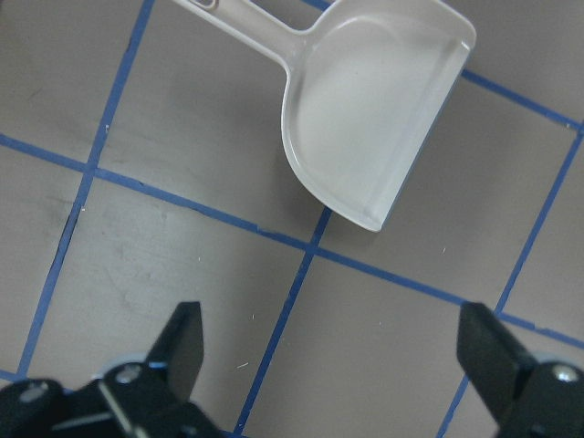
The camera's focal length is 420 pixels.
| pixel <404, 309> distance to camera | 0.480 m. |
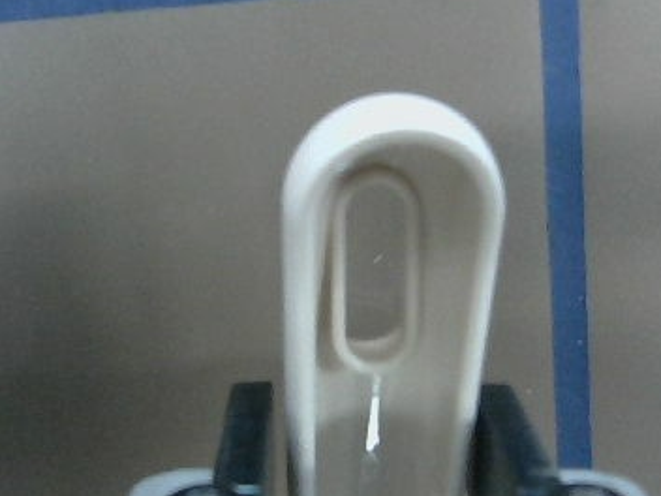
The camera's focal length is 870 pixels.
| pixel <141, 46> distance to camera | 0.206 m. |
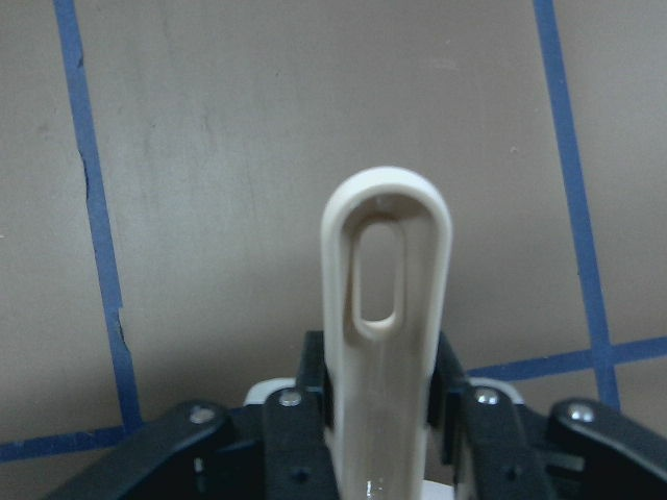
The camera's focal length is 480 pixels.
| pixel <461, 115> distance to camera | 0.252 m. |
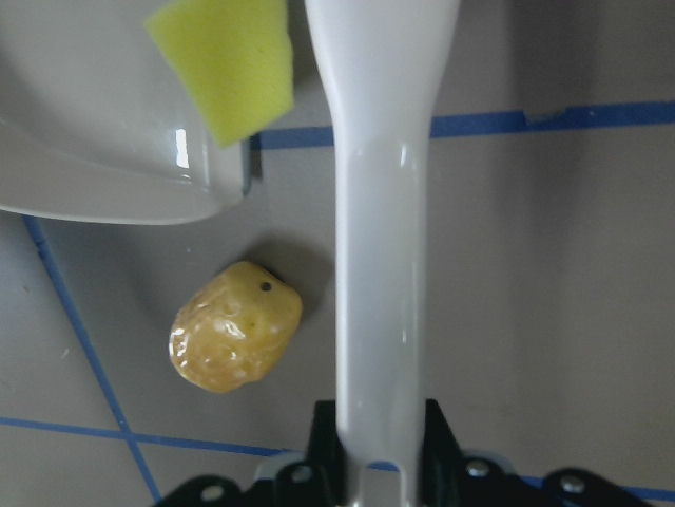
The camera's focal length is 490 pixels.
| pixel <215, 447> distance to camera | 0.382 m. |
